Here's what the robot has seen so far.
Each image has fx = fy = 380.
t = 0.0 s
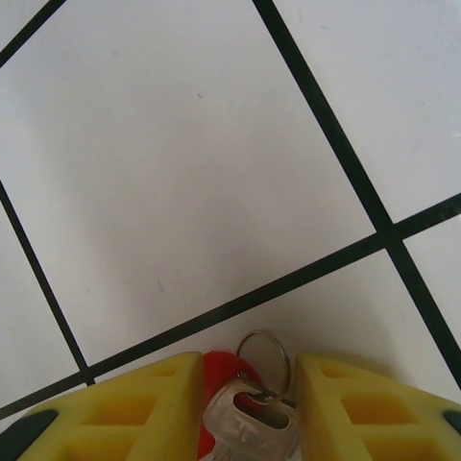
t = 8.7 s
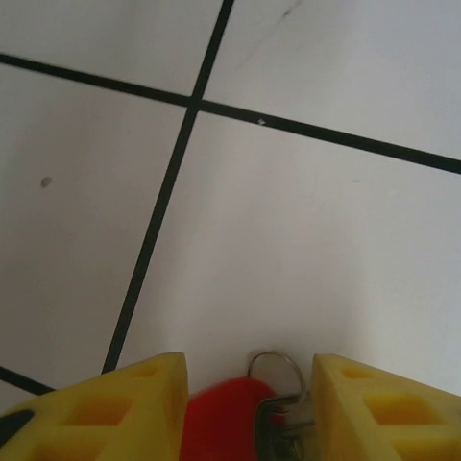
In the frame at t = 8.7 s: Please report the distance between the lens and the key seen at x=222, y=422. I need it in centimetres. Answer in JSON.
{"result_cm": 10.2}
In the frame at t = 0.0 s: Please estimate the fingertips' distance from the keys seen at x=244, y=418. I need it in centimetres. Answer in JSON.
{"result_cm": 1.2}
